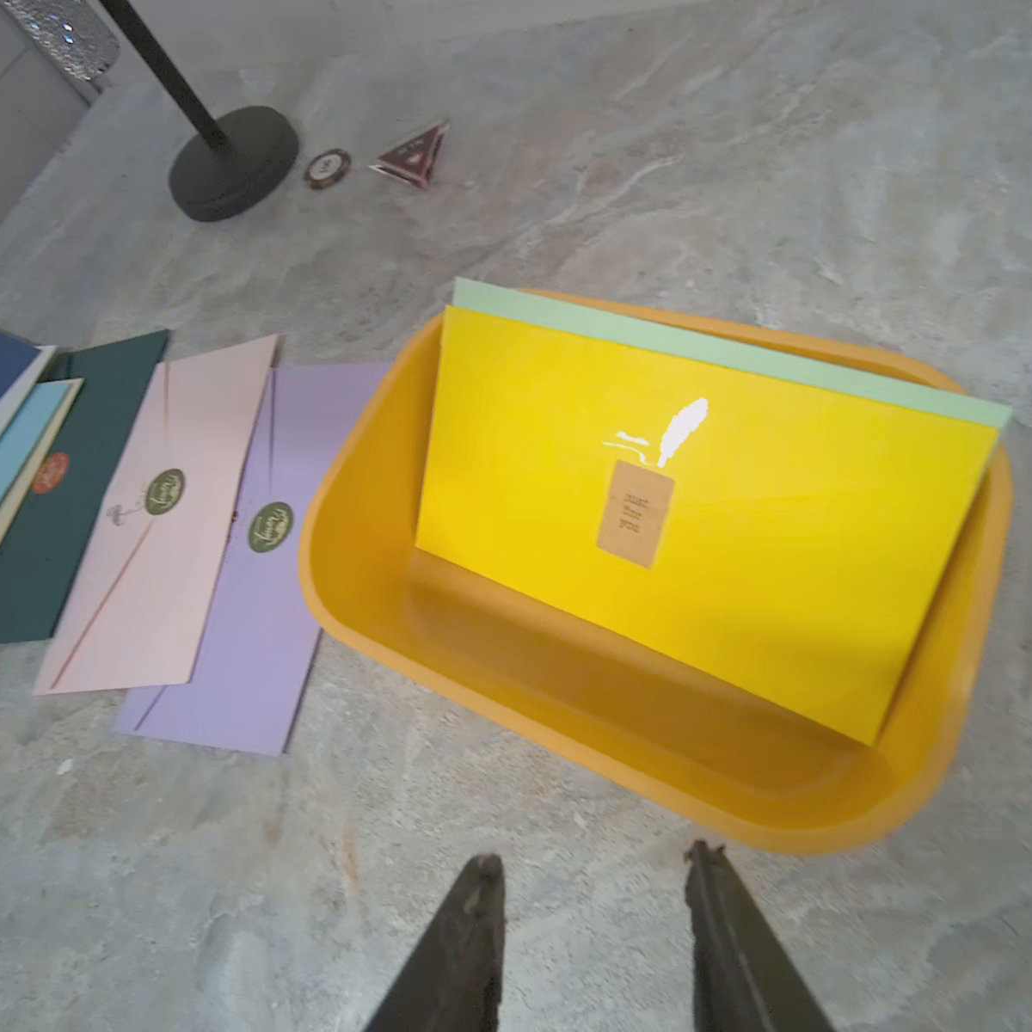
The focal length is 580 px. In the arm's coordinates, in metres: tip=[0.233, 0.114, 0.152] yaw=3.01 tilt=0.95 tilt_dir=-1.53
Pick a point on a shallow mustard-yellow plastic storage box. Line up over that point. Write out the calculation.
Shallow mustard-yellow plastic storage box: pixel (740, 764)
Going straight down, the gripper lands at: (682, 869)
Gap right in the image ≈ 0.025 m
Gap up in the image ≈ 0.035 m
Image right, in the arm's axes = (cos(yaw), sin(yaw)) = (cos(3.01), sin(3.01)) = (-0.991, 0.131)
Image up, in the arm's axes = (-sin(yaw), cos(yaw)) = (-0.131, -0.991)
Move = gap right · image right + gap up · image up = 0.025 · (-0.991, 0.131) + 0.035 · (-0.131, -0.991) = (-0.029, -0.031) m
Goal = tip + move = (0.233, 0.114) + (-0.029, -0.031) = (0.204, 0.083) m
Length of the move = √((-0.029)² + (-0.031)²) = 0.042 m
Already lined up (within 0.02 m)? 0.042 ≥ 0.02, so no
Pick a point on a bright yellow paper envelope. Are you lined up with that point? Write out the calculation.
Bright yellow paper envelope: pixel (734, 513)
Going straight down, the gripper lands at: (682, 869)
Gap right in the image ≈ 0.031 m
Gap up in the image ≈ 0.112 m
Image right, in the arm's axes = (cos(yaw), sin(yaw)) = (cos(3.01), sin(3.01)) = (-0.991, 0.131)
Image up, in the arm's axes = (-sin(yaw), cos(yaw)) = (-0.131, -0.991)
Move = gap right · image right + gap up · image up = 0.031 · (-0.991, 0.131) + 0.112 · (-0.131, -0.991) = (-0.045, -0.107) m
Goal = tip + move = (0.233, 0.114) + (-0.045, -0.107) = (0.188, 0.007) m
Length of the move = √((-0.045)² + (-0.107)²) = 0.116 m
Lined up (within 0.02 m)? 0.116 ≥ 0.02, so no
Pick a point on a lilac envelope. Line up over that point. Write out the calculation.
Lilac envelope: pixel (230, 707)
Going straight down, the gripper lands at: (682, 869)
Gap right in the image ≈ -0.226 m
Gap up in the image ≈ 0.065 m
Image right, in the arm's axes = (cos(yaw), sin(yaw)) = (cos(3.01), sin(3.01)) = (-0.991, 0.131)
Image up, in the arm's axes = (-sin(yaw), cos(yaw)) = (-0.131, -0.991)
Move = gap right · image right + gap up · image up = -0.226 · (-0.991, 0.131) + 0.065 · (-0.131, -0.991) = (0.215, -0.094) m
Goal = tip + move = (0.233, 0.114) + (0.215, -0.094) = (0.448, 0.020) m
Length of the move = √(0.215² + (-0.094)²) = 0.235 m
Already lined up (within 0.02 m)? 0.235 ≥ 0.02, so no
